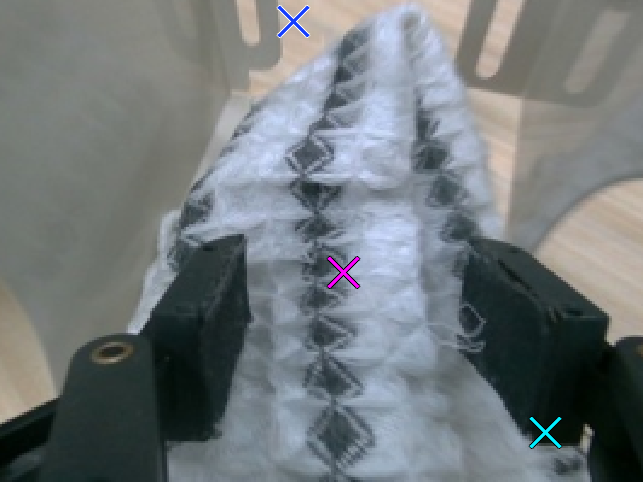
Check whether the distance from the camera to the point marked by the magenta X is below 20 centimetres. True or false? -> true
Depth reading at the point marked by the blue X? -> approximately 20.3 centimetres
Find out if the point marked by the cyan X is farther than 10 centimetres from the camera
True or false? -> false
